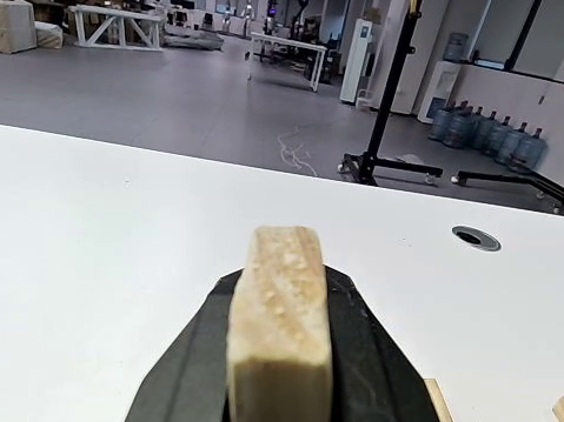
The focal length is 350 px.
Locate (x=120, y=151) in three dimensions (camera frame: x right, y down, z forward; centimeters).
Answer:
(-21.6, -7.9, 49.7)

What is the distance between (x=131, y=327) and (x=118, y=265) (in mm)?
72

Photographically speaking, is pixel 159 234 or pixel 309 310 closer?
pixel 309 310

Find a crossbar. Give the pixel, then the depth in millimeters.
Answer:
(279, 336), 56 millimeters

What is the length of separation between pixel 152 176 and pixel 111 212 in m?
0.095

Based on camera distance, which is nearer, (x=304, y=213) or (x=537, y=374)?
(x=537, y=374)

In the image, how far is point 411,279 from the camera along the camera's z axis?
336 mm

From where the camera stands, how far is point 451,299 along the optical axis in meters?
0.318

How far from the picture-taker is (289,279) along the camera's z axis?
0.068 m

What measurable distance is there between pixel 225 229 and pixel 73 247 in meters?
0.131

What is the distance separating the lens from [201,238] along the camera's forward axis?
13.48 inches

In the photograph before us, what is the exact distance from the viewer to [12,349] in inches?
8.09

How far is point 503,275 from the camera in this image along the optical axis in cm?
37.1

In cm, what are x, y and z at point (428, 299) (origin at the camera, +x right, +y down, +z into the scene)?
(13.2, 8.0, 31.2)

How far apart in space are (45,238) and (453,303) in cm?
35.7

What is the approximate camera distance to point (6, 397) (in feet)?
0.588

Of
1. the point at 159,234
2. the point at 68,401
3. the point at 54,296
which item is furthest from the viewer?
the point at 159,234

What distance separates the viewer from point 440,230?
44.2 centimetres
